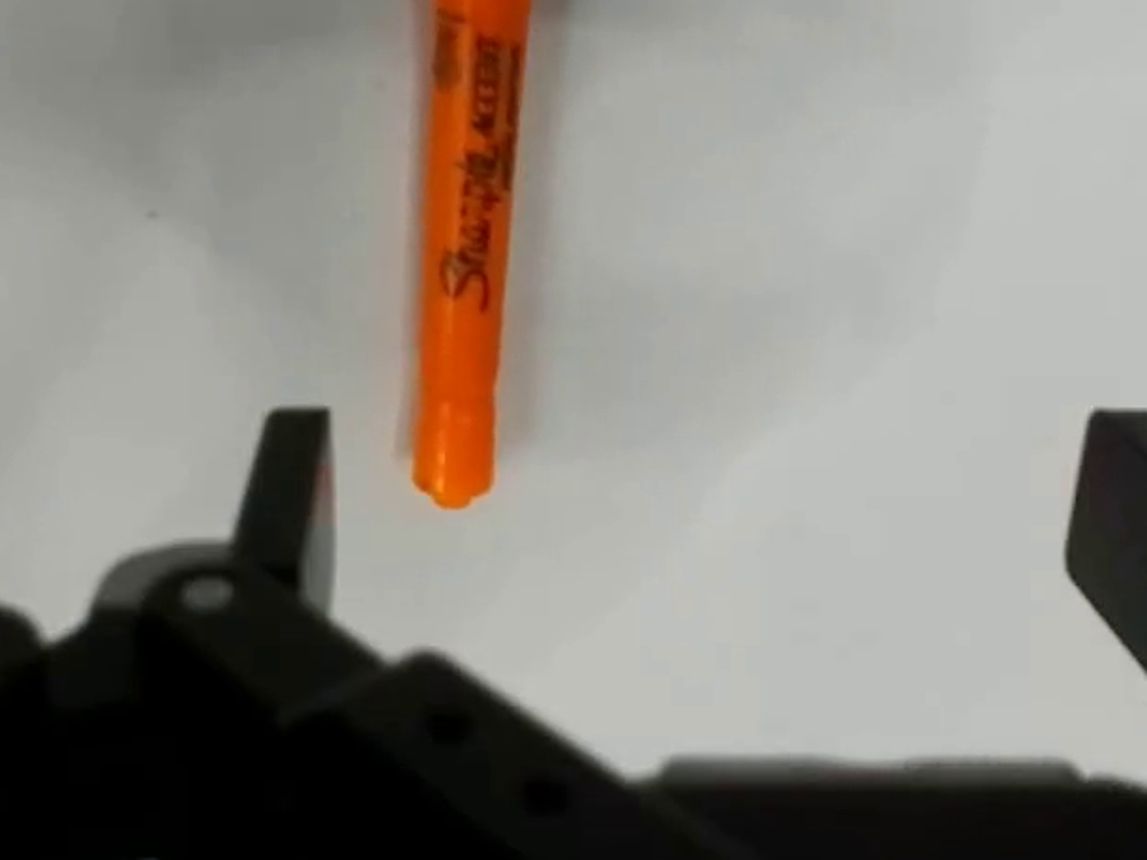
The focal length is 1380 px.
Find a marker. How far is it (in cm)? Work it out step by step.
Pixel: (474, 207)
Endpoints: (419, 225), (511, 228)
Apparent size = √((511 - 419)² + (228 - 225)²) = 92 px
Physical size ≈ 1.8 cm
Distance from the camera = focal length · physical size / apparent size = 1380 · 1.8 / 92 = 27.0 cm
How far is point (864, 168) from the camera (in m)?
0.28
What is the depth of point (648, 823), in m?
0.08
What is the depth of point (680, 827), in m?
0.08
